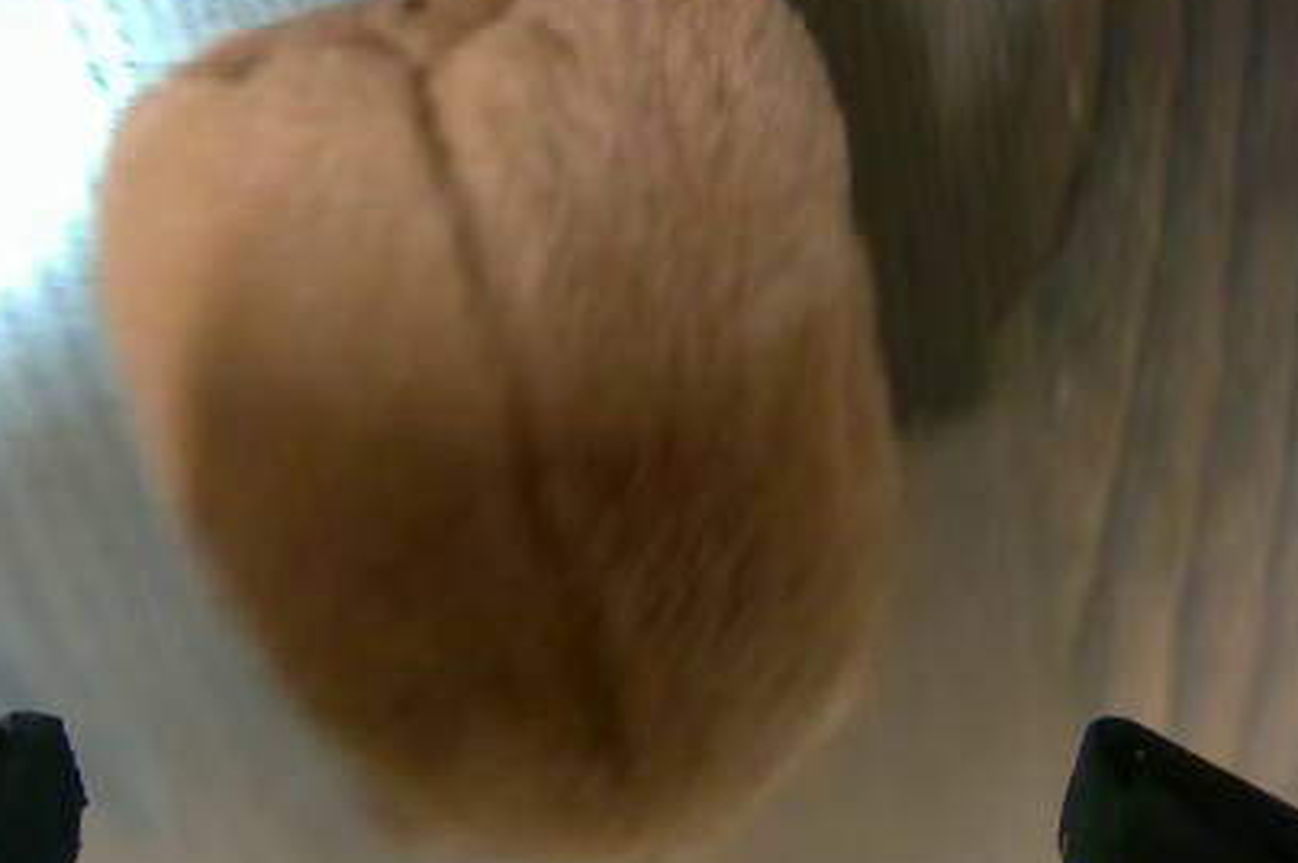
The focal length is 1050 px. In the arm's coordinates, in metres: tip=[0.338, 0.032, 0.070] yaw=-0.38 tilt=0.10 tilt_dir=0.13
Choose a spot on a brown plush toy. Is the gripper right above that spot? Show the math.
Brown plush toy: pixel (487, 268)
Spot straight below the gripper: (543, 773)
Error right in the image ≈ -0.004 m
Error up in the image ≈ 0.047 m
Image right, in the arm's axes = (cos(yaw), sin(yaw)) = (cos(-0.38), sin(-0.38)) = (0.929, -0.371)
Image up, in the arm's axes = (-sin(yaw), cos(yaw)) = (0.371, 0.929)
Move = error right × image right + error up × image up = -0.004 × (0.929, -0.371) + 0.047 × (0.371, 0.929) = (0.014, 0.045) m
Target = tip + move = (0.338, 0.032) + (0.014, 0.045) = (0.352, 0.077) m
Distance to move = √(0.014² + 0.045²) = 0.047 m
Lined up (within 0.02 m)? 0.047 ≥ 0.02, so no
